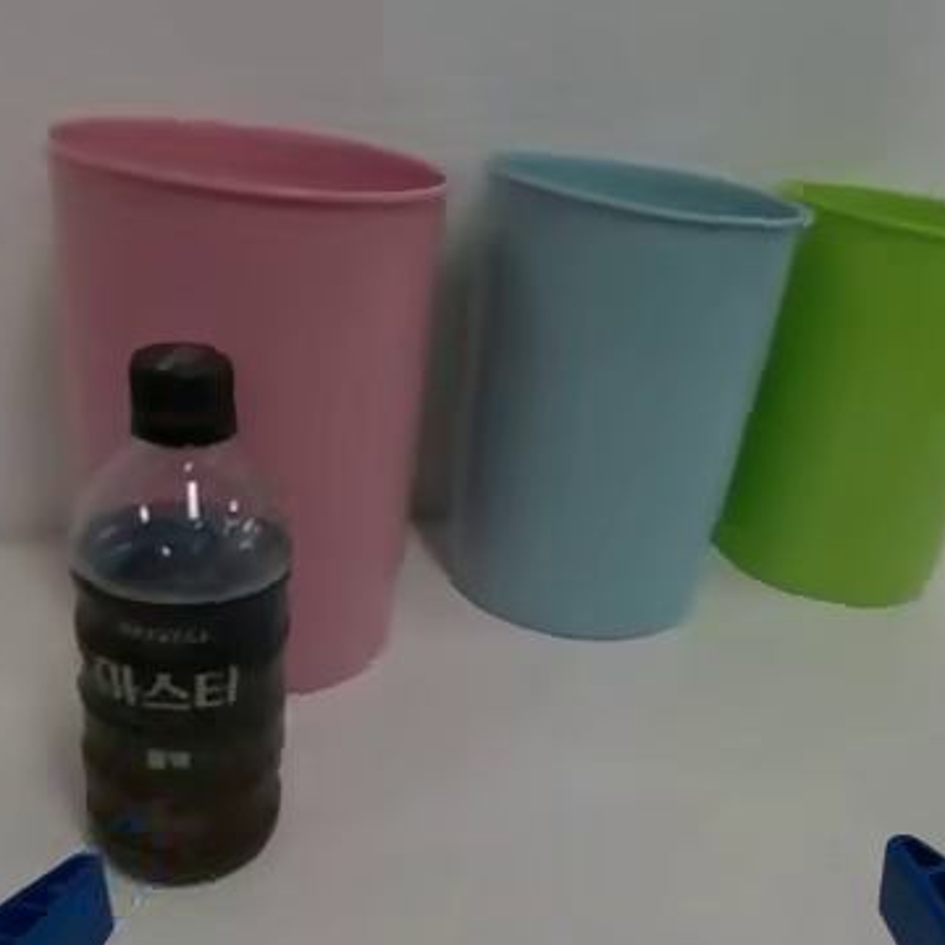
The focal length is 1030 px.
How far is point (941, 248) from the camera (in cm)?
53.5
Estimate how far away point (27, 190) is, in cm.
48.8
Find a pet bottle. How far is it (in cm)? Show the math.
Pixel: (182, 647)
Edge pixels: (74, 616), (290, 616)
Size in the image = 290 - 74 = 216 px
Real size ≈ 6.6 cm
Depth = focal length * real size / size in the image = 1030 * 6.6 / 216 = 31.5 cm
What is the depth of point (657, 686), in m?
0.527
